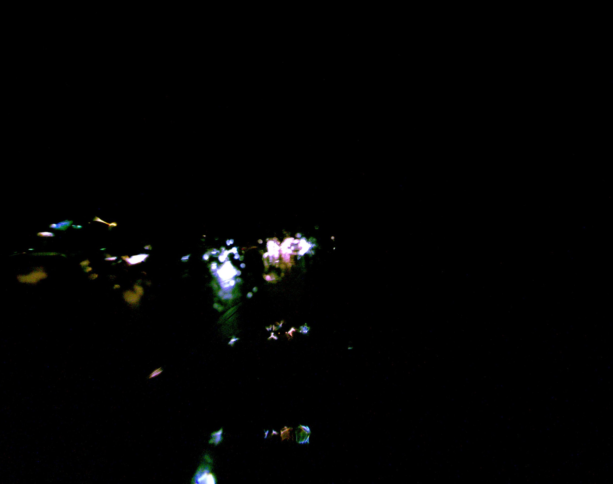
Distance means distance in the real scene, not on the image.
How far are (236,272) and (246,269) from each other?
6.22ft

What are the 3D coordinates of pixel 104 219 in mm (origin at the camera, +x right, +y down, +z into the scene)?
(-36994, -3743, 41090)

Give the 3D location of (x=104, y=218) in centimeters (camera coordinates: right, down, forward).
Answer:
(-3695, -391, 4100)

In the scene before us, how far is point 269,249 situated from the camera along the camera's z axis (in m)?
42.9

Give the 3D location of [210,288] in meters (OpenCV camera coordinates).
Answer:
(-3.53, 1.67, 8.08)

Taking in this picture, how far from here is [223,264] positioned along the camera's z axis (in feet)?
55.4

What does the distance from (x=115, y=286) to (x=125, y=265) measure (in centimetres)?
96

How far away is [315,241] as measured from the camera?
40706 mm

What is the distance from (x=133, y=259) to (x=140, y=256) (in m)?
0.32

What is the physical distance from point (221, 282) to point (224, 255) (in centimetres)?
1231

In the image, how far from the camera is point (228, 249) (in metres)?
21.0

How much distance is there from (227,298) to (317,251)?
34265 mm

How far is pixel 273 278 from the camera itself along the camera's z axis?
33.4 feet

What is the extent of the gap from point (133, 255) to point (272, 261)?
393 inches

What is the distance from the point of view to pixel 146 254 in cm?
1103

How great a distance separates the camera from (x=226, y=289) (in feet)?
25.3

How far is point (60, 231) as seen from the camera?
25238mm

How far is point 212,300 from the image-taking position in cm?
621
